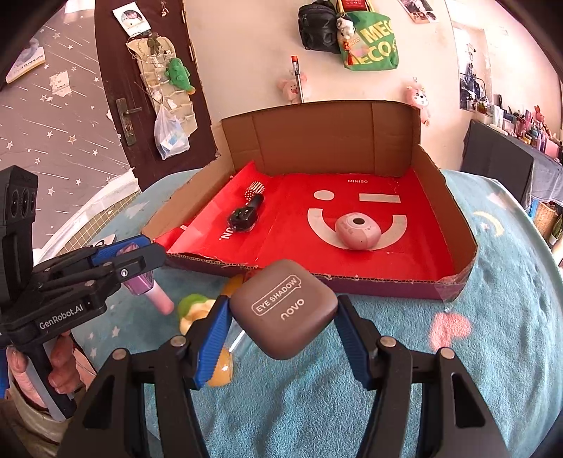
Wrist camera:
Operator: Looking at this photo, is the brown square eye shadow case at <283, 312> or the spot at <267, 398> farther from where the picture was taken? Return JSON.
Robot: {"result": "spot at <267, 398>"}
